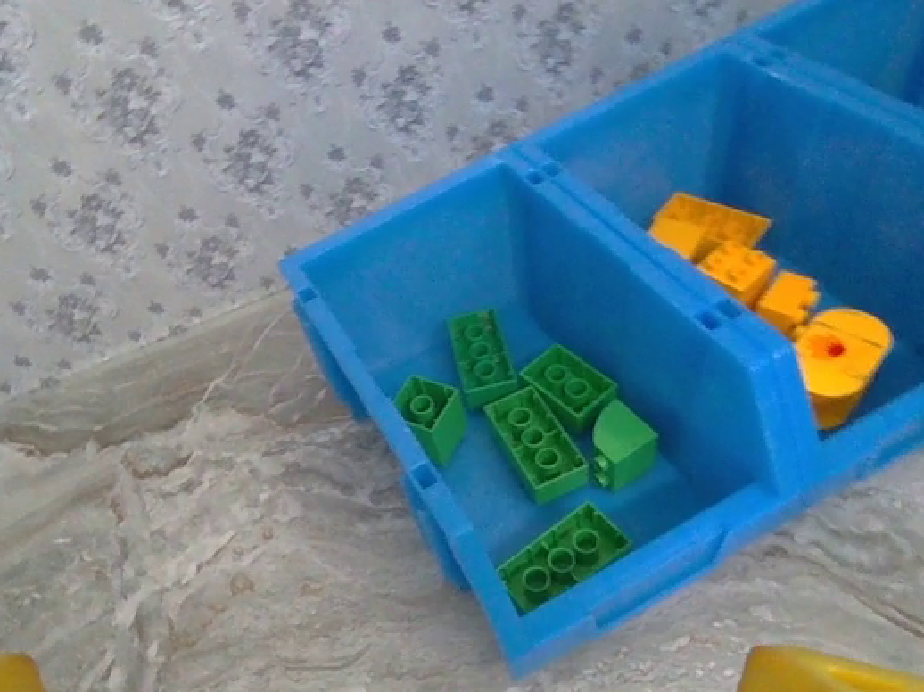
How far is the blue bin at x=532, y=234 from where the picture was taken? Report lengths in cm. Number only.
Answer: 41.0
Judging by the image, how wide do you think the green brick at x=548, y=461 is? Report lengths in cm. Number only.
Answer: 3.4
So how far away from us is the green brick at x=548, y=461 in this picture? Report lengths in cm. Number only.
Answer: 39.2
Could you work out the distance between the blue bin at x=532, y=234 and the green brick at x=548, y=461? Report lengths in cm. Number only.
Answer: 13.3
